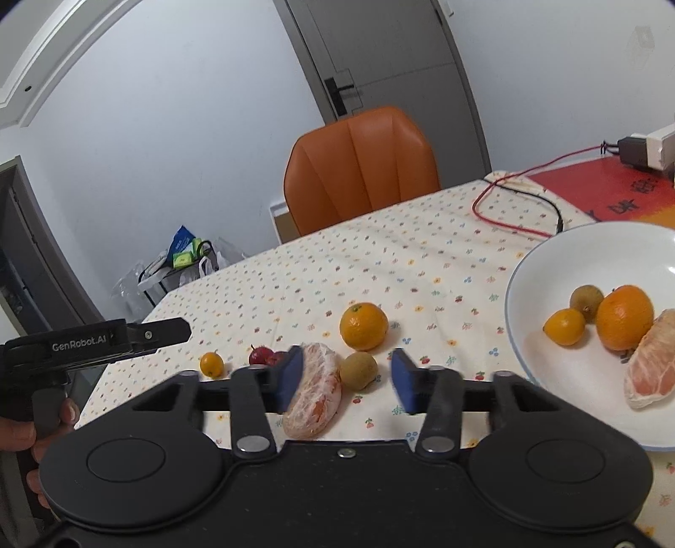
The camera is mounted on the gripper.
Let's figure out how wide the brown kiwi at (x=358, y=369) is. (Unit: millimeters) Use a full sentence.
The width of the brown kiwi at (x=358, y=369) is 29 millimeters.
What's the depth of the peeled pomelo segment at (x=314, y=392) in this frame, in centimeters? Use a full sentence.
The distance between the lens and the peeled pomelo segment at (x=314, y=392) is 21.1 centimeters.
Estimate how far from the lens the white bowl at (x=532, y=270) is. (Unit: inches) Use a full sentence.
The white bowl at (x=532, y=270) lies at roughly 8.2 inches from the camera.
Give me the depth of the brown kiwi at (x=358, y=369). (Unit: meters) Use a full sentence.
The camera sees the brown kiwi at (x=358, y=369) at a depth of 0.218 meters.
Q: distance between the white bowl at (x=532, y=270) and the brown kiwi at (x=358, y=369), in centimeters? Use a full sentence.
The segment joining the white bowl at (x=532, y=270) and the brown kiwi at (x=358, y=369) has a length of 14.9 centimeters.
